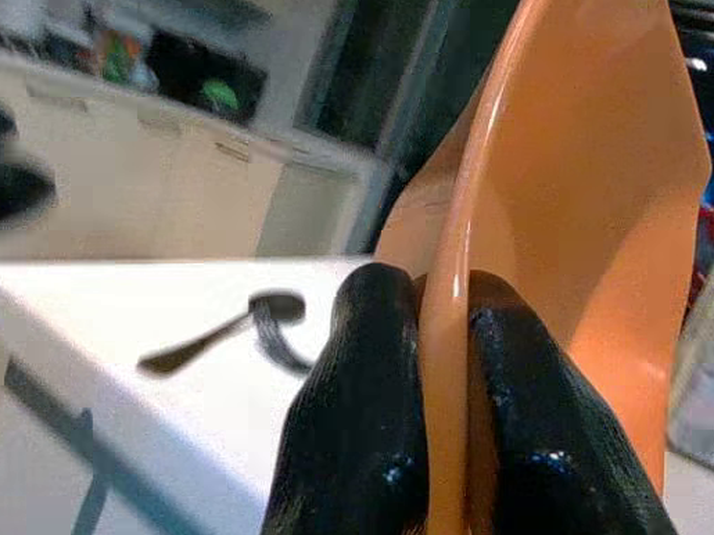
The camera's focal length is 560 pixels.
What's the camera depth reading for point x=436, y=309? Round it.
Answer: ~7cm
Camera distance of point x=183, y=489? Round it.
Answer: ~26cm
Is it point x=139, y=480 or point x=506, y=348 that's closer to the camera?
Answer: point x=506, y=348
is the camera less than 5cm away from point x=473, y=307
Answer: no
